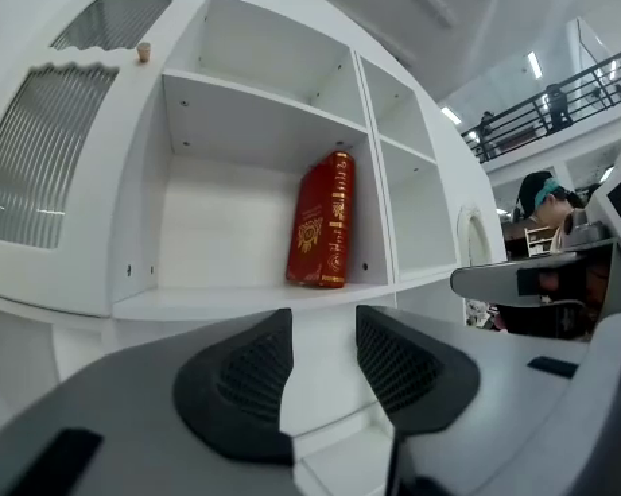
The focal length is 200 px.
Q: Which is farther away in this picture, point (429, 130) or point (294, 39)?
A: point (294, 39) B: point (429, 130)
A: B
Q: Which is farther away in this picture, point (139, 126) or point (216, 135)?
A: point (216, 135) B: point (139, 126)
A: A
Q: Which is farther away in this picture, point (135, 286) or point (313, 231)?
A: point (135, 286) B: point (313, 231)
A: B
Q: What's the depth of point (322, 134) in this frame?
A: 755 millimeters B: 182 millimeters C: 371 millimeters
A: C
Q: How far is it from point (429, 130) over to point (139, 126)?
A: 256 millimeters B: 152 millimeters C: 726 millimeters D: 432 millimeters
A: C
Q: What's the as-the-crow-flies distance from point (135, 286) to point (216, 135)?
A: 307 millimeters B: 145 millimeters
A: A
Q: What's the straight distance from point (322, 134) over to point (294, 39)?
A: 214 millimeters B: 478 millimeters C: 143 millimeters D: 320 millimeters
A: D
